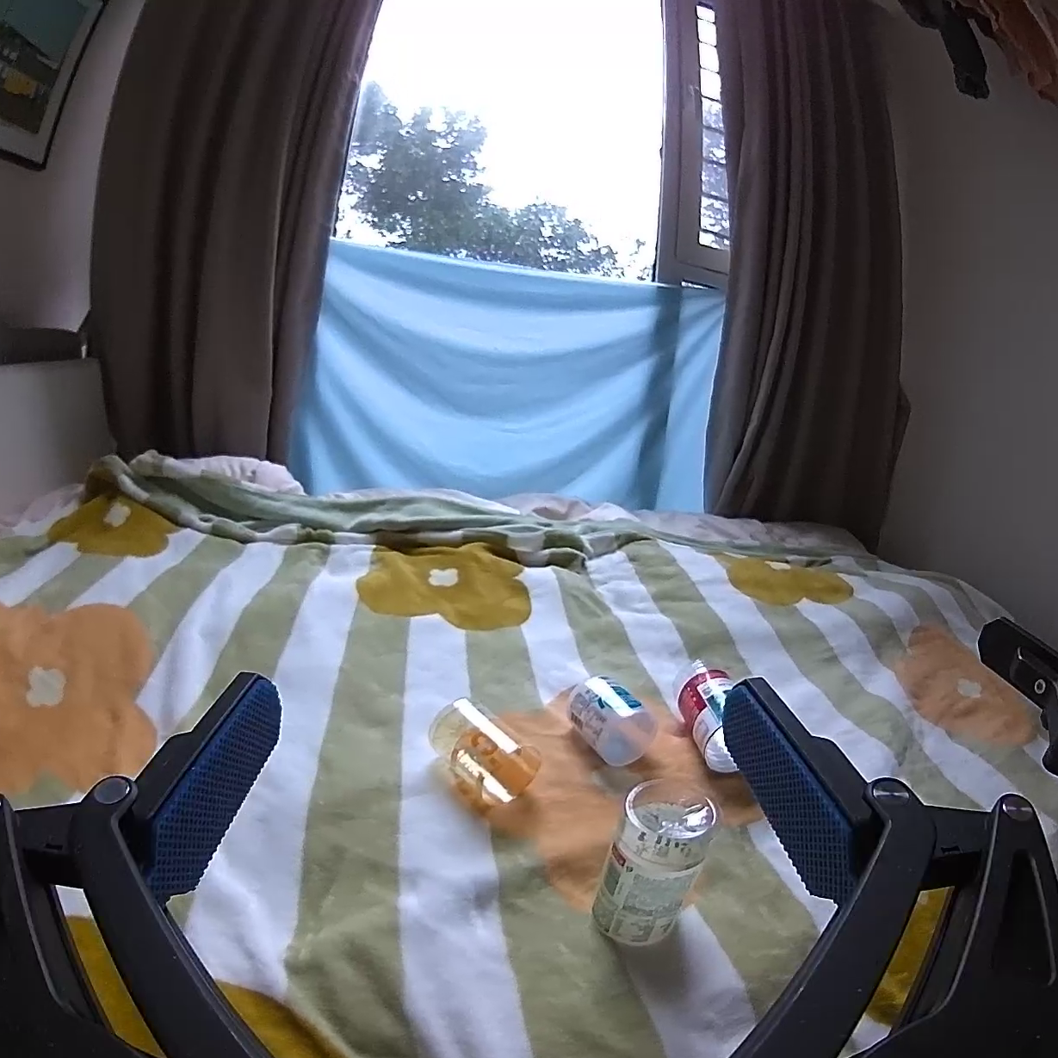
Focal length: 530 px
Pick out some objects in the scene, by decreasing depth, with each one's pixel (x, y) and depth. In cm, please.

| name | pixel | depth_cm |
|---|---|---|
| blue cloth | [488, 380] | 126.7 |
| brown curtain | [807, 412] | 117.7 |
| white pillow | [253, 472] | 87.5 |
| brown curtain | [226, 144] | 78.6 |
| red and white bottle | [702, 689] | 46.0 |
| clear bottle with blue label | [613, 722] | 42.6 |
| orange transparent bottle | [489, 768] | 38.2 |
| clear plastic jar | [658, 851] | 24.2 |

